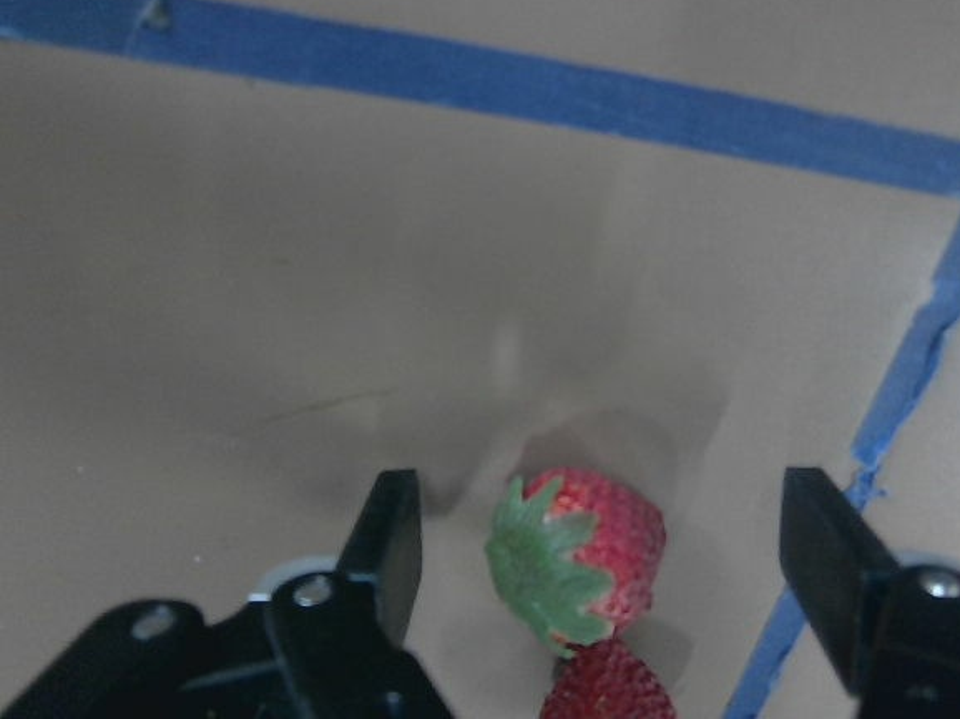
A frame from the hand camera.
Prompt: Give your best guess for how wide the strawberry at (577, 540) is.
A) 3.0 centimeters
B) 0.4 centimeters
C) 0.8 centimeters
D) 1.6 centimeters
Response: A

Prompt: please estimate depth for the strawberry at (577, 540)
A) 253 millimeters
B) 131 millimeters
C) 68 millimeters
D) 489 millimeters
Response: B

